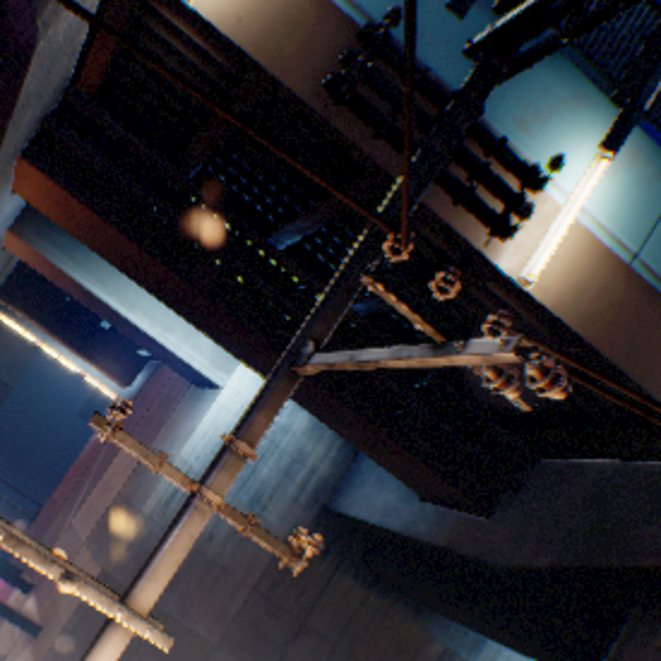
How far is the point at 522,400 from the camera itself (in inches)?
154

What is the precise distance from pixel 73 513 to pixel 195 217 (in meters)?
13.5

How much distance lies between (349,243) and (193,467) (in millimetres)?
7584

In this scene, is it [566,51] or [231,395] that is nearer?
[231,395]

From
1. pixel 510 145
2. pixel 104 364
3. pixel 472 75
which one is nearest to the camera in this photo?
pixel 472 75

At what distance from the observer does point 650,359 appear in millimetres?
10620

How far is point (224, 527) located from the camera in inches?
673

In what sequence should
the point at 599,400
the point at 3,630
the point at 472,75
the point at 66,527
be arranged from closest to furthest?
the point at 472,75 → the point at 599,400 → the point at 3,630 → the point at 66,527

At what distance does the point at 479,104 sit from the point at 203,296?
6.55 m

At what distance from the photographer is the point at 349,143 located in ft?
29.6

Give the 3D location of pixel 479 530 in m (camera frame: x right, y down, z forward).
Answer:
(2.36, 3.42, 13.58)

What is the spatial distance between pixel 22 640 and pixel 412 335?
12132 mm

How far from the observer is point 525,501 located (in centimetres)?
1324

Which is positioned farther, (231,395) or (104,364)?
(104,364)

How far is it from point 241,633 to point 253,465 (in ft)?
12.7

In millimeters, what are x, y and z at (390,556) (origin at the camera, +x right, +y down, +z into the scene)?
(1210, 5138, 17631)

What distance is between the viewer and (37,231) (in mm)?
15774

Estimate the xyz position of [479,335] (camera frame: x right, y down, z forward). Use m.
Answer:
(2.01, 0.14, 11.99)

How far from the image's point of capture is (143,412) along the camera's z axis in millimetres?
22772

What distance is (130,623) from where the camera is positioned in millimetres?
4554

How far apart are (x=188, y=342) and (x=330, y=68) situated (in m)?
9.26

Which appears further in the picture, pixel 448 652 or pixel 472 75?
pixel 448 652

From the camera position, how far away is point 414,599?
59.7ft
